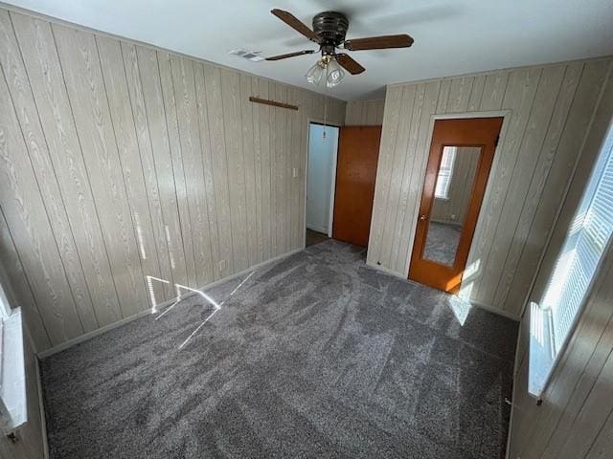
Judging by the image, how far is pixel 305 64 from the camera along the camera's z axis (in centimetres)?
239

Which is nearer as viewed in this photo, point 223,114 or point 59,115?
point 59,115

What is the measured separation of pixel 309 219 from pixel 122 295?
3.44 metres

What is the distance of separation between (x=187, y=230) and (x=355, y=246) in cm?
275

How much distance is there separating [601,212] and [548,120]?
1382 mm

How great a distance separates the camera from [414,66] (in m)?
2.29

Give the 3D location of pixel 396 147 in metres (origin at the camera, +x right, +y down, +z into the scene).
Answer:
(1.10, -1.01, 3.04)

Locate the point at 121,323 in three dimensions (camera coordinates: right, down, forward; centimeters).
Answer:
(-171, 87, 229)

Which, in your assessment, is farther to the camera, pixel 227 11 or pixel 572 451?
pixel 227 11

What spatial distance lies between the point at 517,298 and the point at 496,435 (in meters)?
1.55

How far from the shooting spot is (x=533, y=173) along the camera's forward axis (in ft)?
7.43

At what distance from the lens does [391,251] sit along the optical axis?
11.0 feet

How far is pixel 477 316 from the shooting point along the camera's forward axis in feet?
8.47

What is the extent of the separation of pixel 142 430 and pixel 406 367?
1.82 metres

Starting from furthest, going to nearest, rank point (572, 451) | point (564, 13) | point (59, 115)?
point (59, 115) > point (564, 13) > point (572, 451)

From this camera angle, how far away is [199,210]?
265cm

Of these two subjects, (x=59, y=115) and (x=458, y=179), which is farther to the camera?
(x=458, y=179)

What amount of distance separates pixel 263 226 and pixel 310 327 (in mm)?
1562

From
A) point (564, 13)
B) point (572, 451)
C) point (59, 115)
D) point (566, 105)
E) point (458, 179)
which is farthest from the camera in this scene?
point (458, 179)

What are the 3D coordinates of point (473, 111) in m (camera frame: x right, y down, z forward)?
(1.68, -1.19, 2.48)

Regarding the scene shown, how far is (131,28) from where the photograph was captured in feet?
5.73

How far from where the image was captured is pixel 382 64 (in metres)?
2.28

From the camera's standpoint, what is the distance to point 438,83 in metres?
2.63
